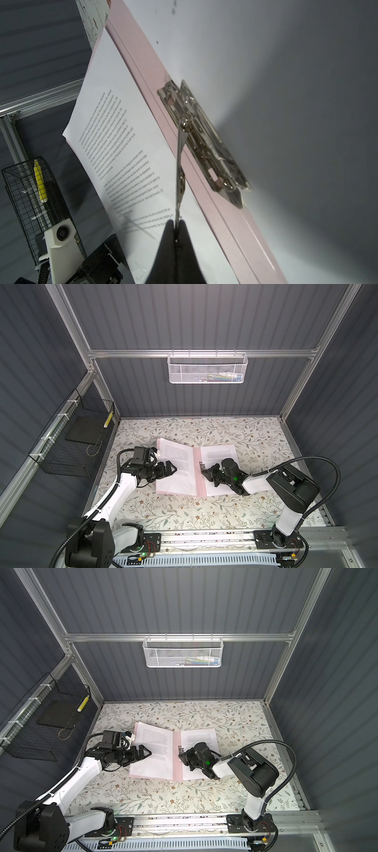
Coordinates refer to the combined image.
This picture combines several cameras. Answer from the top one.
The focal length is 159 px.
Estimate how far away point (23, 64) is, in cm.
48.7
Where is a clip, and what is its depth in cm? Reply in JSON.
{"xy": [203, 147], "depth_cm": 9.9}
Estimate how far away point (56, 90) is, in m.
0.631
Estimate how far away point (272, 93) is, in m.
0.052
